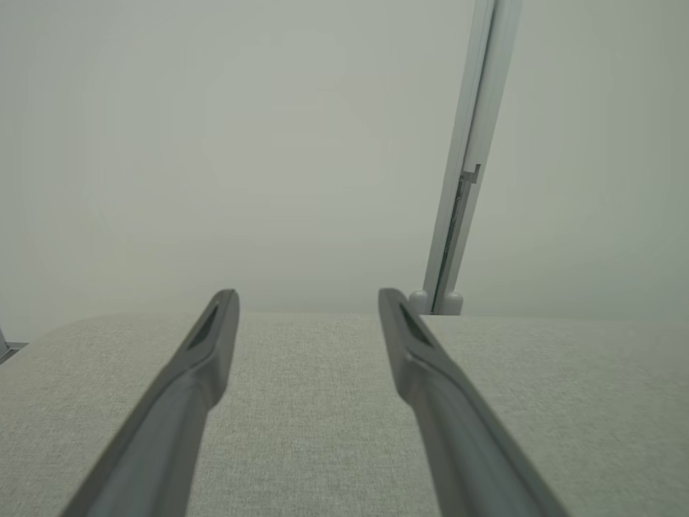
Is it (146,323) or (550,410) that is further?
(146,323)

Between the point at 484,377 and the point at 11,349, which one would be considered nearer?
the point at 484,377

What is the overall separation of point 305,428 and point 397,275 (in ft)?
1.748

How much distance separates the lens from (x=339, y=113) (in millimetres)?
627

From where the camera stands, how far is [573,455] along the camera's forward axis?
0.251 metres

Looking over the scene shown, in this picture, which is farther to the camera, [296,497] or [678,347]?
[678,347]

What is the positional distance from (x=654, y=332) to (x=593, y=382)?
203mm

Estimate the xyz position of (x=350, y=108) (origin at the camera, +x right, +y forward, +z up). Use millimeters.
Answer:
(11, 626, 264)

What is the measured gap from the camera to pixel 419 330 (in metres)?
0.090

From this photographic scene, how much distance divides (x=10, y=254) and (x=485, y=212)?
98.2 cm

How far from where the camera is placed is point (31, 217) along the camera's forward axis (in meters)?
0.642

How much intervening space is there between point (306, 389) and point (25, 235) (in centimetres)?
73.3

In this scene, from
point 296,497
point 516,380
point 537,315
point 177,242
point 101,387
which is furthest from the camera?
point 537,315

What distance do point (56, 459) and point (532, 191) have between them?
795 millimetres

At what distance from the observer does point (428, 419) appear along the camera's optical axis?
7.2cm

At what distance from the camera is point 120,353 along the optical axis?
0.326 m

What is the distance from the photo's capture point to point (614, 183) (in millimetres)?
711

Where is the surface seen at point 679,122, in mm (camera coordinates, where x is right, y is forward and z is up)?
(621, 673, 252)

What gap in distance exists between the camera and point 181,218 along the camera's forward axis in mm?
672

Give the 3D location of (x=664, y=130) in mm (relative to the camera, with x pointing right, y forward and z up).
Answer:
(595, 678, 239)

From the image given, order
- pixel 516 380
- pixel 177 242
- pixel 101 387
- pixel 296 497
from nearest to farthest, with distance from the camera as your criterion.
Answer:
1. pixel 296 497
2. pixel 101 387
3. pixel 516 380
4. pixel 177 242

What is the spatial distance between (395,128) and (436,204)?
168 mm

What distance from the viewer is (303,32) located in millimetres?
576
